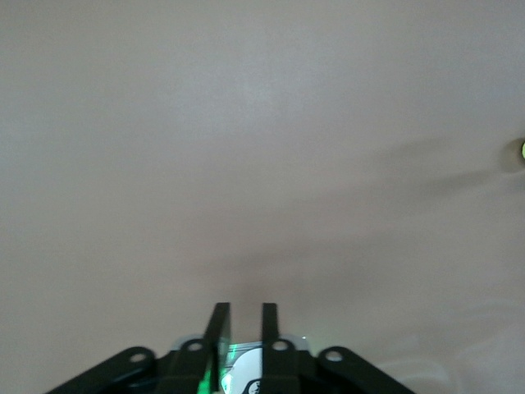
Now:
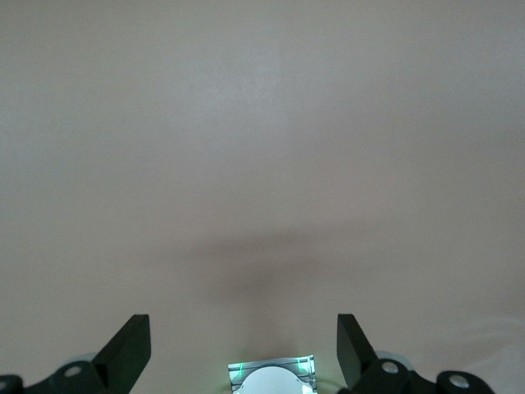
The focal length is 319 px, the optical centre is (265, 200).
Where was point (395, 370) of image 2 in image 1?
on the gripper
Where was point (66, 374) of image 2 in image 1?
on the gripper
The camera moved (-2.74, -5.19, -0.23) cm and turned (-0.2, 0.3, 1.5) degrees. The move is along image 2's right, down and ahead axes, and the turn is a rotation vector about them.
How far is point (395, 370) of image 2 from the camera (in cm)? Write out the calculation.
Match in image 1: it moves with the camera, so can't triangulate
Estimated depth ≈ 10.2 cm
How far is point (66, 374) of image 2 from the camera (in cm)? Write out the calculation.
Match in image 1: it moves with the camera, so can't triangulate
Estimated depth ≈ 10.1 cm
